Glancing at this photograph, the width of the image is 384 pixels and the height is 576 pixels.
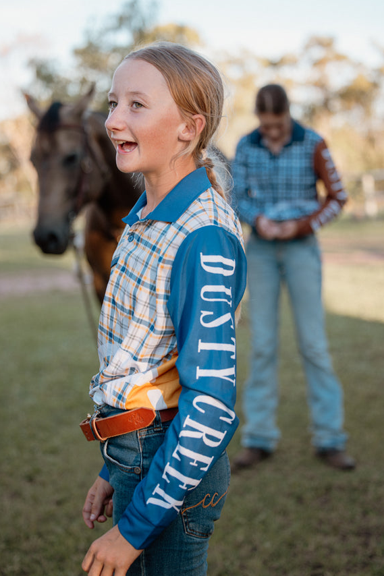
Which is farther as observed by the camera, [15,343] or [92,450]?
[15,343]

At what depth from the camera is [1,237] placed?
826 inches

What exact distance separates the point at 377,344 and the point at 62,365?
3430mm

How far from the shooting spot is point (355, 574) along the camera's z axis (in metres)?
2.32

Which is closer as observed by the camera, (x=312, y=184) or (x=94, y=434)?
(x=94, y=434)

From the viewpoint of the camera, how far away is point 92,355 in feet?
19.6

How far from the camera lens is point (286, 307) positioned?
8.08m

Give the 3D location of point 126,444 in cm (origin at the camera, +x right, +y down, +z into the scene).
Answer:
(-15, 36, 119)

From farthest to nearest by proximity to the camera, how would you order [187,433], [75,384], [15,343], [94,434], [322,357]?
1. [15,343]
2. [75,384]
3. [322,357]
4. [94,434]
5. [187,433]

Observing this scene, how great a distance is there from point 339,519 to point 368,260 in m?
9.45

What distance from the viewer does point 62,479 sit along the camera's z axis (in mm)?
3283

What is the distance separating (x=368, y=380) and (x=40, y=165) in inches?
131

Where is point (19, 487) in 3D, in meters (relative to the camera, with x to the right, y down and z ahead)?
(-1.06, 1.22, 3.19)

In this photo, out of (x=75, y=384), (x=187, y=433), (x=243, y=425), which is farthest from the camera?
(x=75, y=384)

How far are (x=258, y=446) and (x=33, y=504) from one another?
1.43 metres

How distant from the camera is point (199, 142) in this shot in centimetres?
127

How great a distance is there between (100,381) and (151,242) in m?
0.35

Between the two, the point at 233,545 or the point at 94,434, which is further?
the point at 233,545

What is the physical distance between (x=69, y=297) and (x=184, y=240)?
28.8 ft

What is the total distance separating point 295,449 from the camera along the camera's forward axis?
3564mm

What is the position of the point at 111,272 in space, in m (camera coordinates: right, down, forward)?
(-0.20, -0.04, 1.30)

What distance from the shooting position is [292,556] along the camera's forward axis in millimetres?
2502

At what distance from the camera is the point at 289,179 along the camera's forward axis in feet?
10.7
